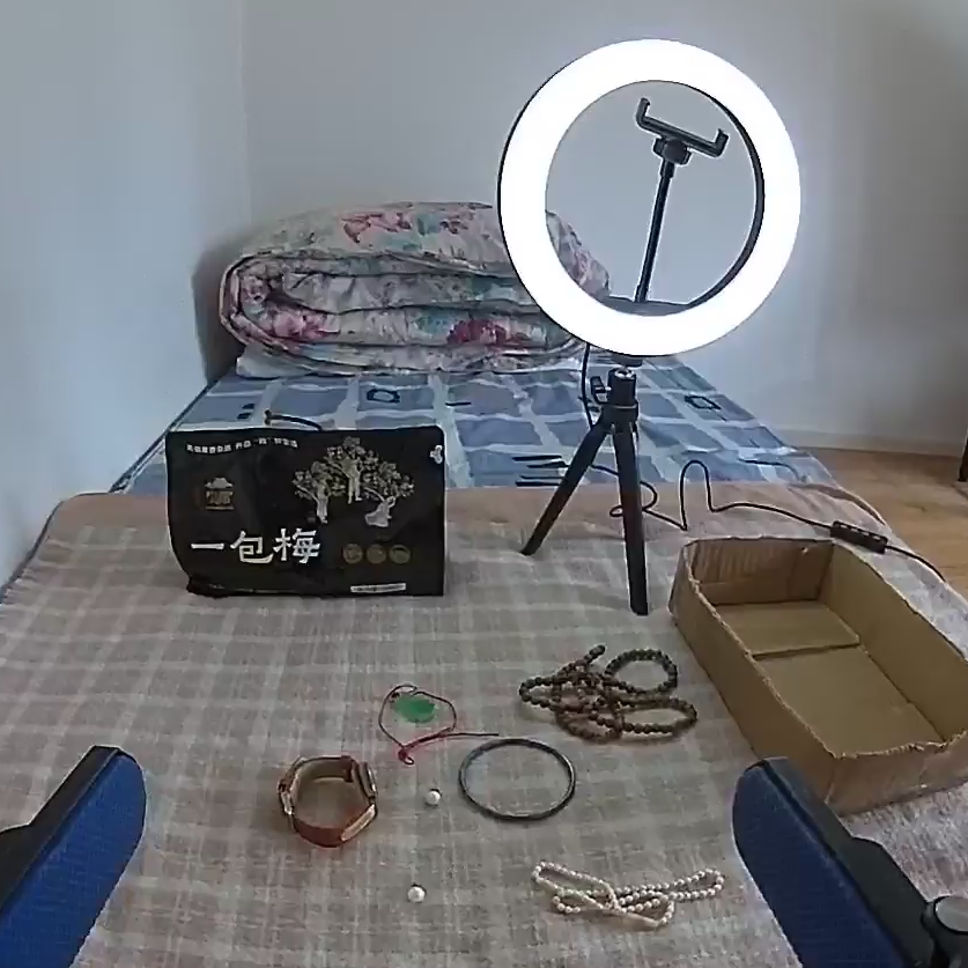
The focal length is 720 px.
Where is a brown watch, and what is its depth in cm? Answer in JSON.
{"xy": [329, 800], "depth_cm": 40.8}
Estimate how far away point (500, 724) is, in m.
0.469
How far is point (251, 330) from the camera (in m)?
1.268
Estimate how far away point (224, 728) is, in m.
0.459
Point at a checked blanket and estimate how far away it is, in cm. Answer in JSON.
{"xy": [222, 706], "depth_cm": 48.0}
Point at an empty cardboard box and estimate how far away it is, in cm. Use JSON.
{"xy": [835, 677], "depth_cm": 48.9}
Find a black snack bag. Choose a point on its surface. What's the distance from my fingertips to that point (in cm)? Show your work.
Where the fingertips would meet: at (429, 740), depth ≈ 13.1 cm
Black snack bag: at (309, 515), depth ≈ 59.0 cm
Ahead = object depth − fingertip depth = 59.0 − 13.1 = 45.9 cm
Right of the fingertips ≈ -10.1 cm
Down from the fingertips ≈ -6.7 cm
Straight-line distance = √(ahead² + right² + down²) = √(45.9² + (-10.1)² + (-6.7)²) = 47.5 cm
